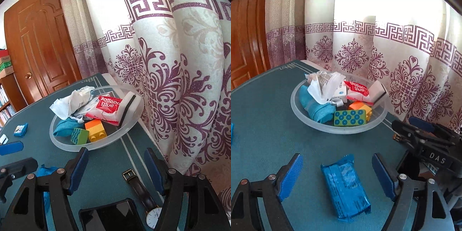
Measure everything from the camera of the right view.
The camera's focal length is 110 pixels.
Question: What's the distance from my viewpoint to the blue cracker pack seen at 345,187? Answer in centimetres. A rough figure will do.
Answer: 12 centimetres

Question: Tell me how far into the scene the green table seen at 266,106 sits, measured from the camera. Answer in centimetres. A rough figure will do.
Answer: 24 centimetres

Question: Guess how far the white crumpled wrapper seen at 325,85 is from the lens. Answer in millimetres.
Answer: 193 millimetres

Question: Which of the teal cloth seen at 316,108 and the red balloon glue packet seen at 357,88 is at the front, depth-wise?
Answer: the teal cloth

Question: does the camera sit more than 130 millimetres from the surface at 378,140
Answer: yes

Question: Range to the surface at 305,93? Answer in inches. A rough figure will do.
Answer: 9 inches

